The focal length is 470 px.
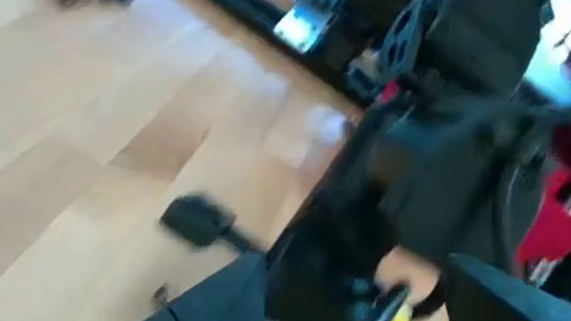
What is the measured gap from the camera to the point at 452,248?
19.1 centimetres

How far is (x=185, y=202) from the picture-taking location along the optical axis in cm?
28.6

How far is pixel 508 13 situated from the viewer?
24.4cm

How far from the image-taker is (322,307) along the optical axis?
214 millimetres

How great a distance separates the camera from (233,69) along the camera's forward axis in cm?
52.6

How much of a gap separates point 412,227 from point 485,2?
0.435 ft

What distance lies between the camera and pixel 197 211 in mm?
283

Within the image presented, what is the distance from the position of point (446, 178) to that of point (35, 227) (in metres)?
0.26

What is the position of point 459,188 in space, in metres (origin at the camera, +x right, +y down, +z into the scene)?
(0.071, 0.012, 0.188)

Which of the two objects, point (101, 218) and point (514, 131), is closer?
point (514, 131)

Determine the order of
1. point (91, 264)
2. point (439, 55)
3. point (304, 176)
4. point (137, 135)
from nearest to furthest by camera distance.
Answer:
1. point (439, 55)
2. point (91, 264)
3. point (137, 135)
4. point (304, 176)

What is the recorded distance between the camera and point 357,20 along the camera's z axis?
0.58 meters

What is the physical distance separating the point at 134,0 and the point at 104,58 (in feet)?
0.36

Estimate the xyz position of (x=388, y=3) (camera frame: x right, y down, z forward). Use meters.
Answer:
(0.115, -0.176, 0.531)

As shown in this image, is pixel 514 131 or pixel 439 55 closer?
pixel 514 131

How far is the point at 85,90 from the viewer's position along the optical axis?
0.40 meters

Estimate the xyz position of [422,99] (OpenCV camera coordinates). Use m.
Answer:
(0.068, -0.030, 0.233)

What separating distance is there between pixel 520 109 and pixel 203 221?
18.0 cm

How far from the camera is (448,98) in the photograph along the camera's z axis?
0.23 metres

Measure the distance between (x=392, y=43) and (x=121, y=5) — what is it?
13.33 inches

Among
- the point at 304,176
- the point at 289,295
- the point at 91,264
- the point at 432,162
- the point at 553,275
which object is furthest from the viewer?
the point at 553,275

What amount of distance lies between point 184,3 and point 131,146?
0.812 feet
